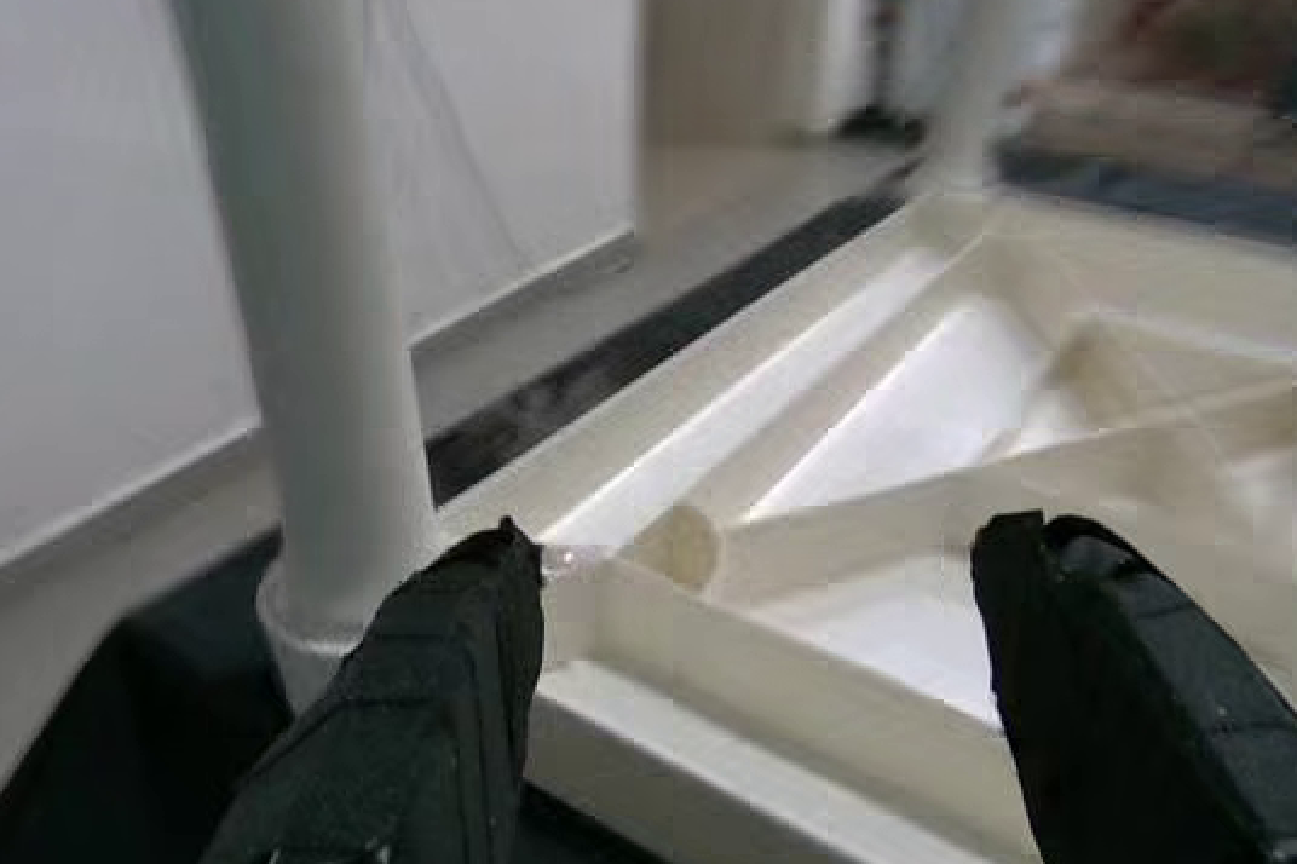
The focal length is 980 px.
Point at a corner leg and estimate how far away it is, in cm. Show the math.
Pixel: (310, 248)
Endpoints: (238, 295), (396, 271)
Span in pixels = sqrt((396 - 238)**2 + (295 - 271)**2) = 160 px
True span ~ 3.4 cm
Depth = focal length * true span / span in pixels = 980 * 3.4 / 160 = 20.8 cm
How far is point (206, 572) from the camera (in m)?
0.324
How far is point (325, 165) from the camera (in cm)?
19.4
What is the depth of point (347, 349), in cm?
21.1
